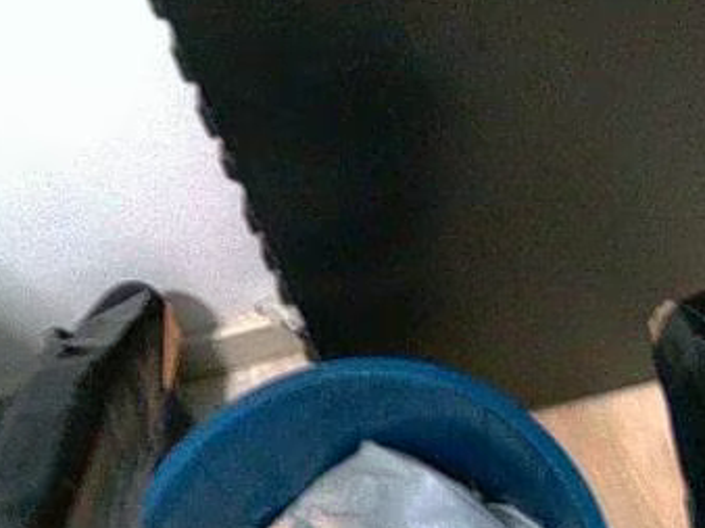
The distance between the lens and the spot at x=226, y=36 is 16.5 inches.
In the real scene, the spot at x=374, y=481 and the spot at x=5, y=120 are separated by 15.1 inches, point to point.
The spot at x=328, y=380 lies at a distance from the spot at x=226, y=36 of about 10.0 inches.
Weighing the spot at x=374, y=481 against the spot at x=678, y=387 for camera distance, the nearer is the spot at x=678, y=387.
